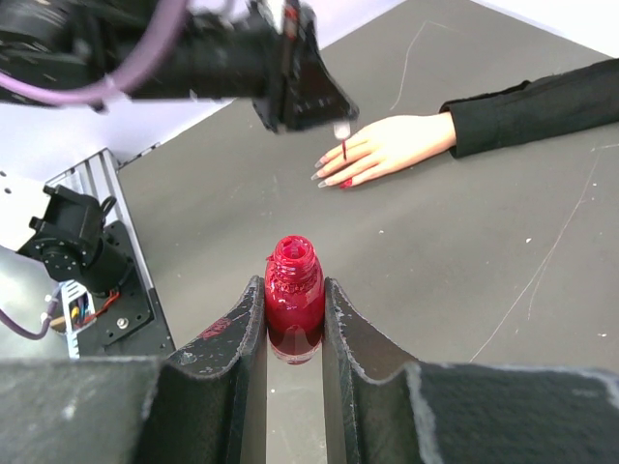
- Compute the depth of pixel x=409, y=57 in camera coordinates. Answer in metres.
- approx. 0.641 m
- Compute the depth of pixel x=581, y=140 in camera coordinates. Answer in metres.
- approx. 0.465 m
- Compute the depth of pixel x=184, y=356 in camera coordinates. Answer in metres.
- approx. 0.078 m
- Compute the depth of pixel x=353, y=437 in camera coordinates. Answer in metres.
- approx. 0.062 m
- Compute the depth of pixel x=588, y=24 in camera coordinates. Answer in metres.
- approx. 0.556 m
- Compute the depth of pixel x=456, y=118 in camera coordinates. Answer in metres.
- approx. 0.469 m
